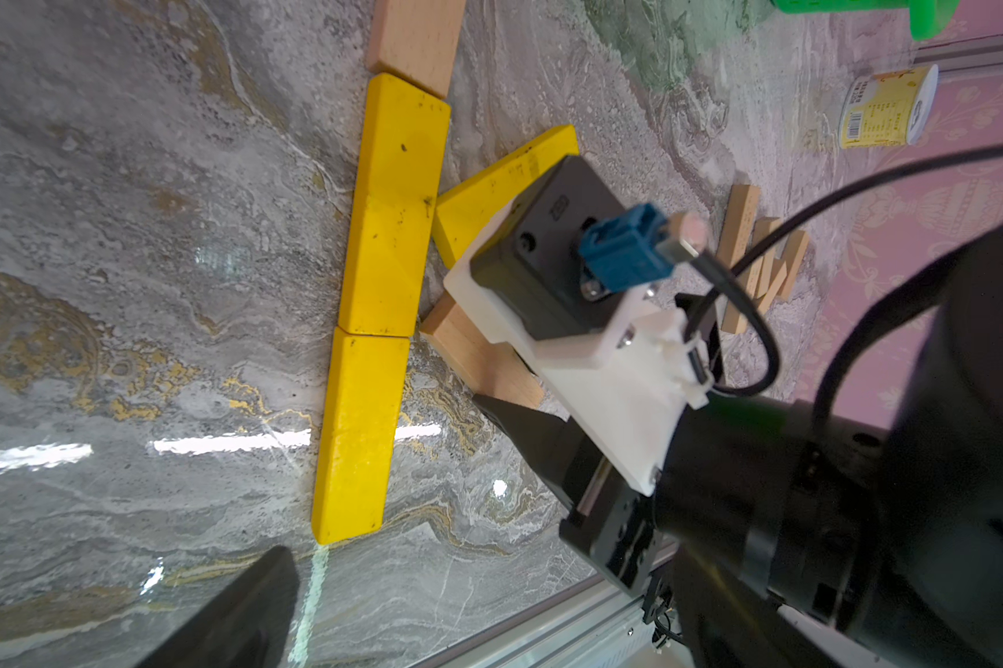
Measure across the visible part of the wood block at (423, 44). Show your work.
Actual span ≈ 3.2 cm
Edge pixels: (371, 35), (456, 50)
Span in pixels = sqrt((456 - 371)^2 + (50 - 35)^2) = 86 px
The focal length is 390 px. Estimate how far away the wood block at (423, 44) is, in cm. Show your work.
Distance = focal length * actual span / span in pixels = 390 * 3.2 / 86 = 14.5 cm
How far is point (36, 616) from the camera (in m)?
0.131
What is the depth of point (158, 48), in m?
0.113
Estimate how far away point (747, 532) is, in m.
0.115
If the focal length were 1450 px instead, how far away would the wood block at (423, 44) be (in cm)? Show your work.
Distance = focal length * actual span / span in pixels = 1450 * 3.2 / 86 = 54.0 cm
